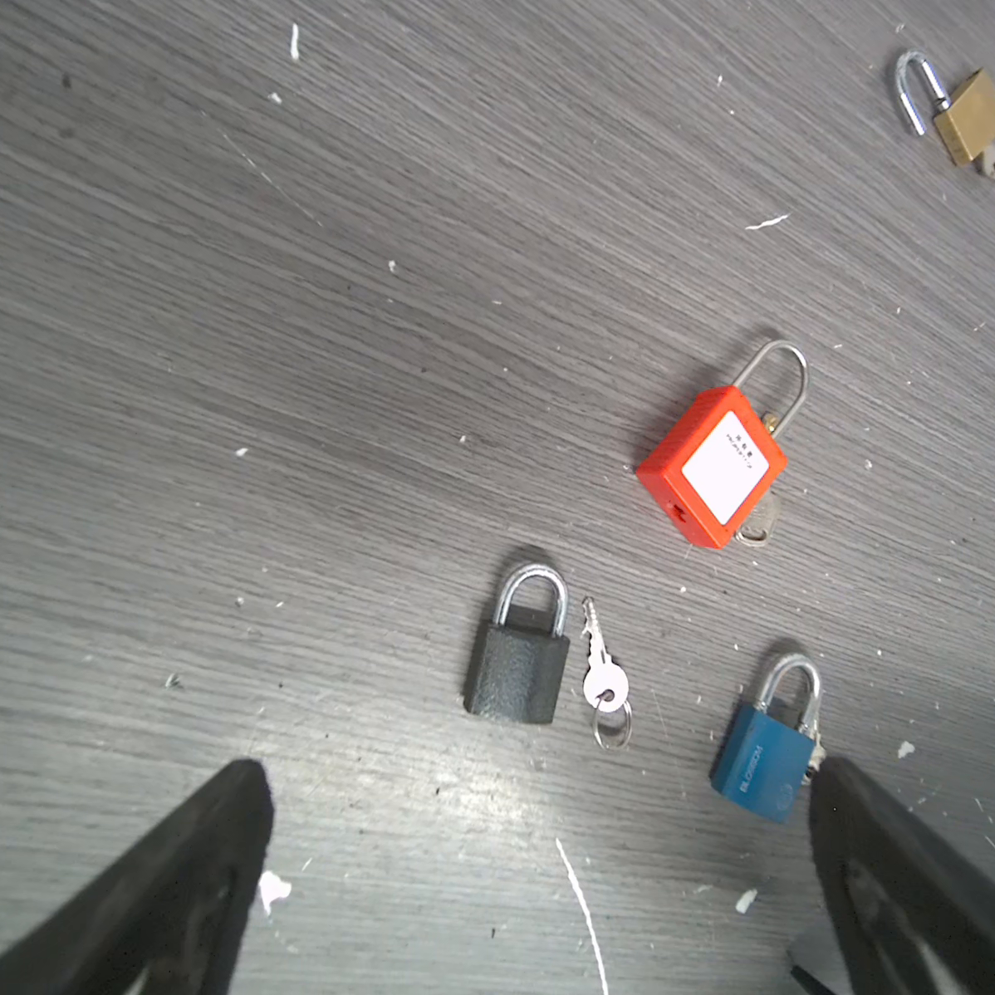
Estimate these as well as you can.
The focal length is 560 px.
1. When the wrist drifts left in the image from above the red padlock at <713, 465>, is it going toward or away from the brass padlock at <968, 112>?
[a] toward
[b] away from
[b] away from
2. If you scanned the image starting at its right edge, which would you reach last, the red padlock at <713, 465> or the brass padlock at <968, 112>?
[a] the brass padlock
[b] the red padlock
[b] the red padlock
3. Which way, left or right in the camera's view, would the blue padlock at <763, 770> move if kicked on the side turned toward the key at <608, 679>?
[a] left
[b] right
[b] right
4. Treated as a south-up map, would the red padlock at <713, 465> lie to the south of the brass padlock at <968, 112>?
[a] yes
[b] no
[b] no
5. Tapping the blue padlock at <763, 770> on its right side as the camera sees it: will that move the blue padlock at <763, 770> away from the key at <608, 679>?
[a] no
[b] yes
[a] no
